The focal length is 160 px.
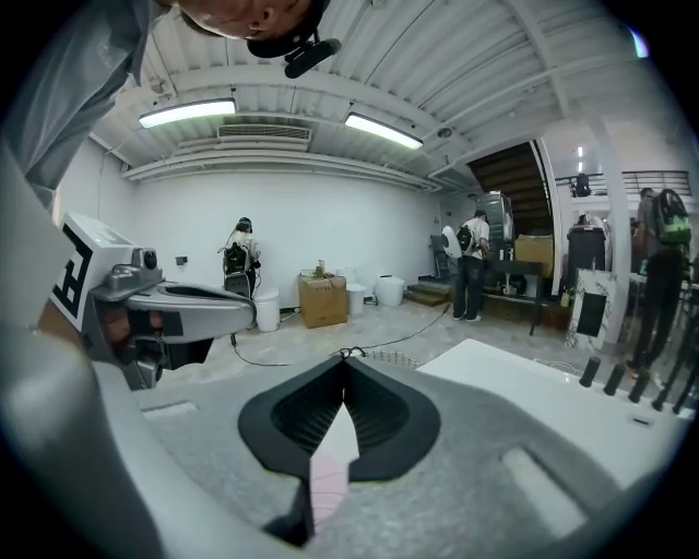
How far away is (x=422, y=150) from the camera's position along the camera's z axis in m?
2.473

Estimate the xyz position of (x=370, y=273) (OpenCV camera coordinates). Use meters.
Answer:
(0.515, -0.058, 3.284)

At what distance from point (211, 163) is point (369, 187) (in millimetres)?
2845

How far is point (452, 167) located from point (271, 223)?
3.585 metres

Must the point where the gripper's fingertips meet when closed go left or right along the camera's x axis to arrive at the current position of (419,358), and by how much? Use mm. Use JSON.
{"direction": "right", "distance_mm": 693}

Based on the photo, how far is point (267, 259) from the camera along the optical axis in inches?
100.71

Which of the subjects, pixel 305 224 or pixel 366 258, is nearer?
pixel 305 224

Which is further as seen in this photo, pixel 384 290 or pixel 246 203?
pixel 384 290

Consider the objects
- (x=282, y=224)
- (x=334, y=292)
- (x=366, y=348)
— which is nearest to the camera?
(x=366, y=348)

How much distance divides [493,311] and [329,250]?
9.561 feet

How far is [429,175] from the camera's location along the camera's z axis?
9.527 feet

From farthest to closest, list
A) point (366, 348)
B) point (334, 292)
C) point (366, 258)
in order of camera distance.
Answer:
1. point (366, 258)
2. point (334, 292)
3. point (366, 348)

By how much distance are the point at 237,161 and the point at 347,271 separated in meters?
2.541

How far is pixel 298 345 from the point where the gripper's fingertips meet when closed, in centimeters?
185.5

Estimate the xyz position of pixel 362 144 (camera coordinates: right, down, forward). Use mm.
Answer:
(297, -2298, 2430)

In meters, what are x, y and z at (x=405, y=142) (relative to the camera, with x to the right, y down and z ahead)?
(0.853, -1.884, 1.875)

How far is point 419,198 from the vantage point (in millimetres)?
3680

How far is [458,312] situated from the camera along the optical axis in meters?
2.071

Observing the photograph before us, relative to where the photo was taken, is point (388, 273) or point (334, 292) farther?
point (388, 273)

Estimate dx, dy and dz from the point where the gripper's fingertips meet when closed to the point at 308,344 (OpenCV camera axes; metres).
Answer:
(-0.402, 0.711, 1.647)

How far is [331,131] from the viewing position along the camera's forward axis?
206.8 cm

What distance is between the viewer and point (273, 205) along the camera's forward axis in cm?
250.5

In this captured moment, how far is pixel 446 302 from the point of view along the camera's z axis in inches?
113.26

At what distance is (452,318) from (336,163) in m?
3.078

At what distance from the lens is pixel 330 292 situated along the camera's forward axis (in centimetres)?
217.1

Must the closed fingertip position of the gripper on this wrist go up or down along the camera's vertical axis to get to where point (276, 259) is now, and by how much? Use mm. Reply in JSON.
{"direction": "up", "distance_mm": 336}

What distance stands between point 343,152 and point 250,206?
193.7cm
